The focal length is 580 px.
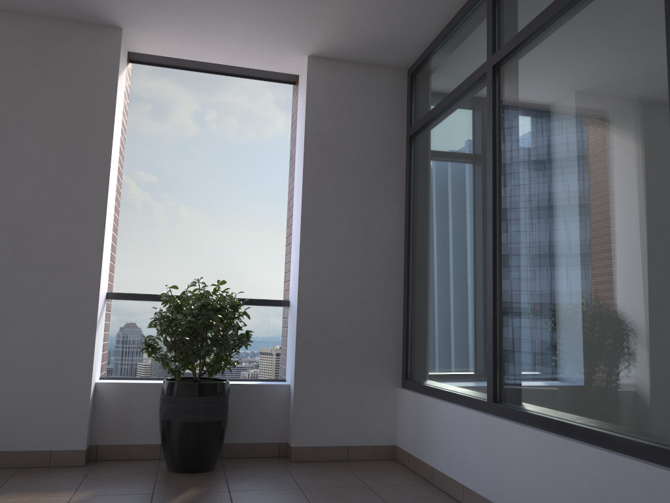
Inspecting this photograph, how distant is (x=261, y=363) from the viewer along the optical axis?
4294mm

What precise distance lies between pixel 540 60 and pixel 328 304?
2126 mm

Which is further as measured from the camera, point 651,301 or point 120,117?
point 120,117

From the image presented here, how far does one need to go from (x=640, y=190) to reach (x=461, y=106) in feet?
5.45

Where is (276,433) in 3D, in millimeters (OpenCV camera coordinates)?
(-410, 1277, 4066)

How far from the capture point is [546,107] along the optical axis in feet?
8.81

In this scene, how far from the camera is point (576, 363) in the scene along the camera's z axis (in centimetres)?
236

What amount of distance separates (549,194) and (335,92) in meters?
2.17

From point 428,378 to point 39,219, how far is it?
8.89 ft

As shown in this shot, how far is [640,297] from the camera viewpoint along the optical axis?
205 cm

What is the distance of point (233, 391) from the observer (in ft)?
13.2

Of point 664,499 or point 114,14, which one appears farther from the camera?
point 114,14

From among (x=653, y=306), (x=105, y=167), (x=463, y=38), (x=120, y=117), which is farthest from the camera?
(x=120, y=117)

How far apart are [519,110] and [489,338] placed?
3.82 ft

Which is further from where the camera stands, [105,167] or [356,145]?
[356,145]

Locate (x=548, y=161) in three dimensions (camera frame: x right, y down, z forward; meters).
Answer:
(0.97, -0.41, 2.64)

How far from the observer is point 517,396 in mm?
2763

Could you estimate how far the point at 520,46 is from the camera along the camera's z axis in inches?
116

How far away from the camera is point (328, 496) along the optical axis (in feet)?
10.3

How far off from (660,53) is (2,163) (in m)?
3.67

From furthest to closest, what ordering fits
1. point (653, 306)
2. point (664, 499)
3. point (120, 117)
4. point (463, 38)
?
point (120, 117) → point (463, 38) → point (653, 306) → point (664, 499)

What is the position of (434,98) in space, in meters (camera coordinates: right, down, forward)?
(0.68, -1.05, 4.00)

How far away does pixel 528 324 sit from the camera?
2.71 meters
